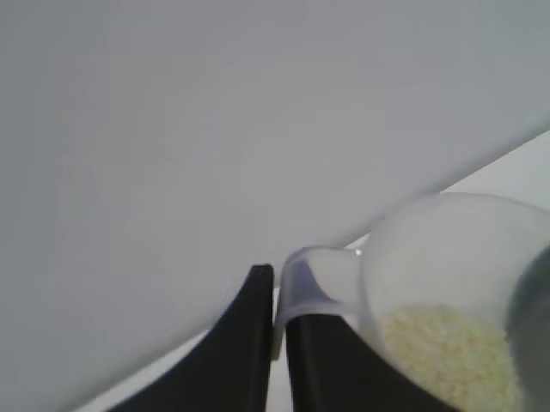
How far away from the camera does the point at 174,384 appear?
67 millimetres

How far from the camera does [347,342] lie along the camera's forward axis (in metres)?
0.082

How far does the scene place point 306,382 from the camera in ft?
0.228

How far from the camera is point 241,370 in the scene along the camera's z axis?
0.237 ft

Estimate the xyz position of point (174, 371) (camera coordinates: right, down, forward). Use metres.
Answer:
(-0.017, 0.028, 0.071)

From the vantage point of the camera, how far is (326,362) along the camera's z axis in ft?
0.245

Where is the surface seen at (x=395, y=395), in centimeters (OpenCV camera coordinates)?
(1.7, 2.9, 6.5)

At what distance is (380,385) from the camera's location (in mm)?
68

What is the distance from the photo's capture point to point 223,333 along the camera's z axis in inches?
3.34

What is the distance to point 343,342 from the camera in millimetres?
82

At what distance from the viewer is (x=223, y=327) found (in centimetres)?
8.7
